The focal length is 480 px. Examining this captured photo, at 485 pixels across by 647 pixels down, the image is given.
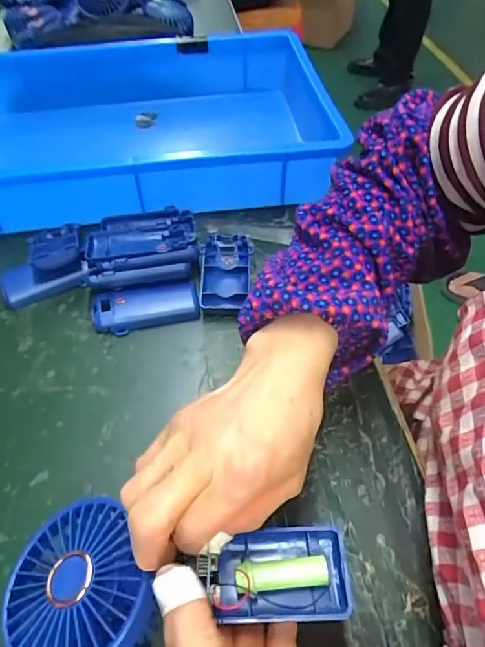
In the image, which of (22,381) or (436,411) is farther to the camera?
(22,381)

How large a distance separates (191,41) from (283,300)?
51.4cm

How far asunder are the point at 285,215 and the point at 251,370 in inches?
11.23

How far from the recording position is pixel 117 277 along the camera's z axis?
1.374ft

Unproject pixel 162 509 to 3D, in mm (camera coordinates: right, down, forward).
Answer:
(-37, 85, 219)

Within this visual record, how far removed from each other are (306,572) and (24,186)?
403 mm

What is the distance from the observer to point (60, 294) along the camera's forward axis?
44.7 cm

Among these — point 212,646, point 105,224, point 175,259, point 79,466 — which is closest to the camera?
point 212,646

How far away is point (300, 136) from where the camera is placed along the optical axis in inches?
29.14

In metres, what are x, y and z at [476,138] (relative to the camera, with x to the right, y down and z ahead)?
(0.141, -0.112, 0.289)

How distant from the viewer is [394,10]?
6.397 ft

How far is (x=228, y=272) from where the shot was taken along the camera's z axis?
0.46 meters

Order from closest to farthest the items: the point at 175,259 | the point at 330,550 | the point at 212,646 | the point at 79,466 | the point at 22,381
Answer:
the point at 212,646 < the point at 330,550 < the point at 79,466 < the point at 22,381 < the point at 175,259

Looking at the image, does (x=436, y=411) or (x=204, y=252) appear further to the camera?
(x=204, y=252)

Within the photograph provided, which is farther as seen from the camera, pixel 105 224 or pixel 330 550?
pixel 105 224

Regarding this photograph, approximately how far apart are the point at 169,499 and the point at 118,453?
0.15 meters

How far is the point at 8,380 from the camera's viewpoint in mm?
391

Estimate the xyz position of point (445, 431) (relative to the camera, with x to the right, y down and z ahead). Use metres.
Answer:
(0.108, 0.058, 0.255)

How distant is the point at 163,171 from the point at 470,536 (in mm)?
384

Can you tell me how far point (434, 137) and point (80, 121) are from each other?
0.52 metres

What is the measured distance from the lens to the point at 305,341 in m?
0.27

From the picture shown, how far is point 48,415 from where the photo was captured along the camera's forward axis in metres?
0.37

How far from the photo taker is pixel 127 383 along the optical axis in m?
0.39
